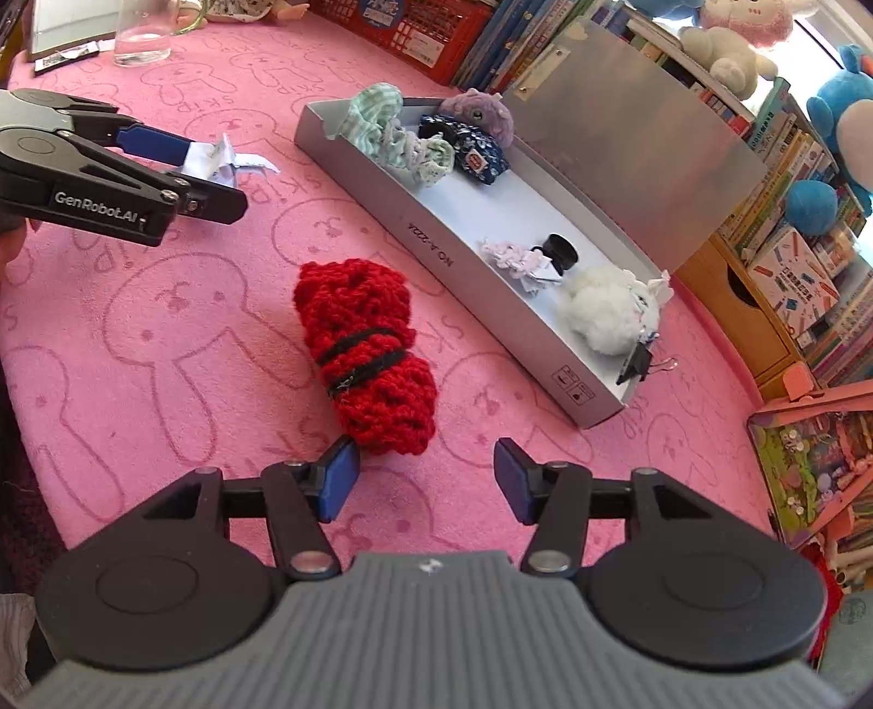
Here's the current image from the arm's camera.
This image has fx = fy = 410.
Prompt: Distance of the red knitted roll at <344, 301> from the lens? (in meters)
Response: about 0.157 meters

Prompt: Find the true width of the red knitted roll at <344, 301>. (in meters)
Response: about 0.039 meters

